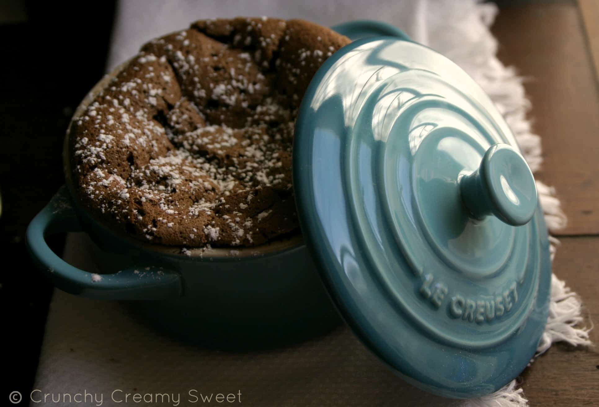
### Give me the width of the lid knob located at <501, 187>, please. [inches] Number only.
0.9

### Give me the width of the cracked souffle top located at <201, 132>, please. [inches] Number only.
3.8

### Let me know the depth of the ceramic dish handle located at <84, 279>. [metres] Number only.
0.254

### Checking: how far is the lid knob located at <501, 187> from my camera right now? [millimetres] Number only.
251

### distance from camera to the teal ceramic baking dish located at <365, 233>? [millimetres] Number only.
242

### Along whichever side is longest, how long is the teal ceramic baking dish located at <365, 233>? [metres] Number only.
0.143

